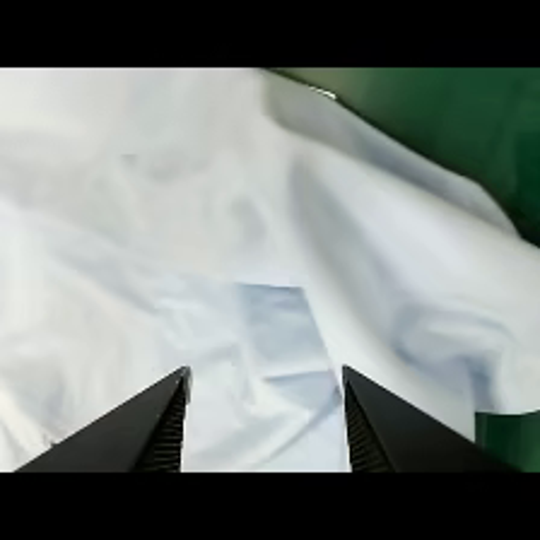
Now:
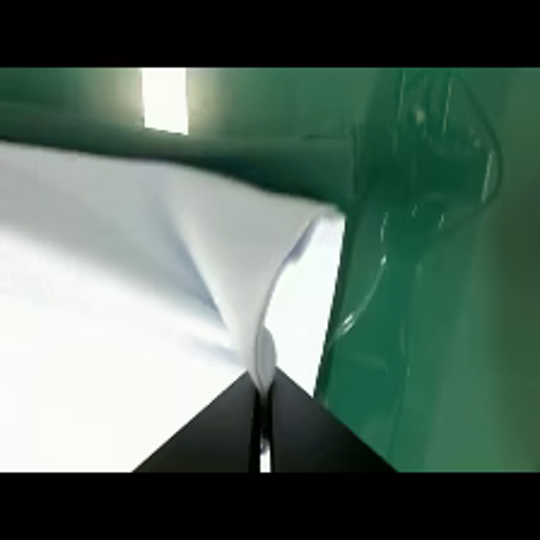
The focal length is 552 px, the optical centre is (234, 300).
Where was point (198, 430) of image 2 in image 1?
on the gripper
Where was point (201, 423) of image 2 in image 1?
on the gripper
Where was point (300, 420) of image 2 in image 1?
on the gripper
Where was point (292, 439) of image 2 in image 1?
on the gripper
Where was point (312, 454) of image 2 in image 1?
on the gripper
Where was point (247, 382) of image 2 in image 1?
on the gripper
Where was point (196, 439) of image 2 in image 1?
on the gripper
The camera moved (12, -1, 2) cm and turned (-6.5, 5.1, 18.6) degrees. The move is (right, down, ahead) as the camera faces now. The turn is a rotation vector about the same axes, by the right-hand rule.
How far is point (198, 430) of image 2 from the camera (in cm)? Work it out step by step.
Same point in image 1: it moves with the camera, so can't triangulate
Estimated depth ≈ 12.1 cm
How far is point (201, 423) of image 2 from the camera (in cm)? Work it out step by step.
Same point in image 1: it moves with the camera, so can't triangulate
Estimated depth ≈ 12.5 cm
